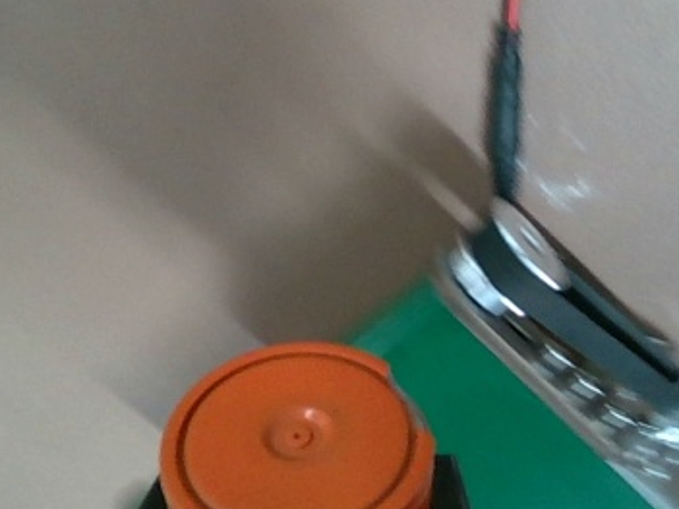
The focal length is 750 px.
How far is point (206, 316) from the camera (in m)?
0.30
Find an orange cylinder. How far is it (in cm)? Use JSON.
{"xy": [296, 451], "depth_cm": 12.3}
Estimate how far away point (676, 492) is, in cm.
24.1
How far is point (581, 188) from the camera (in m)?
0.26
